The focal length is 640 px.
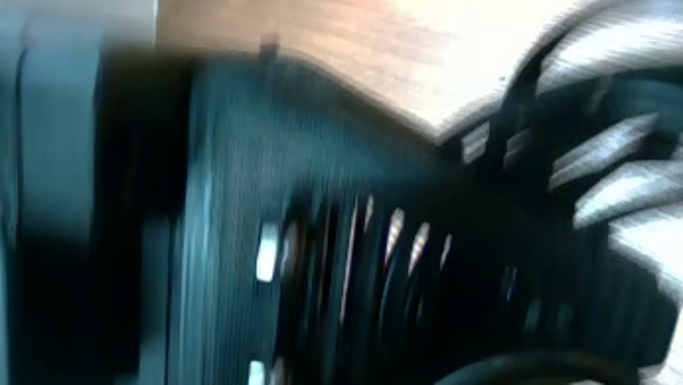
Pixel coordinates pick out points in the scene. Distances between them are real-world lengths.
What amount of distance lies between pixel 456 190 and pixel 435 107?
0.321 m

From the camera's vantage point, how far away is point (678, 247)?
26.8 centimetres

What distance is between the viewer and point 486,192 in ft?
0.308

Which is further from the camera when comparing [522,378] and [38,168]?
[522,378]

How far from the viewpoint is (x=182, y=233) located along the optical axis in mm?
81

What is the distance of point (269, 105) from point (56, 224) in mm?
30

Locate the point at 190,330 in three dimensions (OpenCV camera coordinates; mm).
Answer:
(-20, 18, 83)

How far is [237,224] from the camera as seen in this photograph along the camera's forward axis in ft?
0.269

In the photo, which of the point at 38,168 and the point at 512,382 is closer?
the point at 38,168

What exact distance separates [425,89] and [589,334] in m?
0.330

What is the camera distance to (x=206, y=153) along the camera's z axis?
0.080 meters

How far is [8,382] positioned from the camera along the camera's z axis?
2.85 inches

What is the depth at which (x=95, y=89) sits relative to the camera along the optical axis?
0.068 metres

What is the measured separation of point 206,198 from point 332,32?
460 mm

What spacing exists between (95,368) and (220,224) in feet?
0.085

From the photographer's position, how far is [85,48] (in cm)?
6.9

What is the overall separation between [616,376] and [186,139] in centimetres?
7.6

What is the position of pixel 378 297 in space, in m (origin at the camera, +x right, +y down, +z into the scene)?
(0.005, 0.015, 0.090)

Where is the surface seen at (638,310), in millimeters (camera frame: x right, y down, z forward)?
(48, 19, 102)

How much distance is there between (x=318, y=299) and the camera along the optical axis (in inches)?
3.41

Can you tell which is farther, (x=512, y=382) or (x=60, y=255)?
(x=512, y=382)
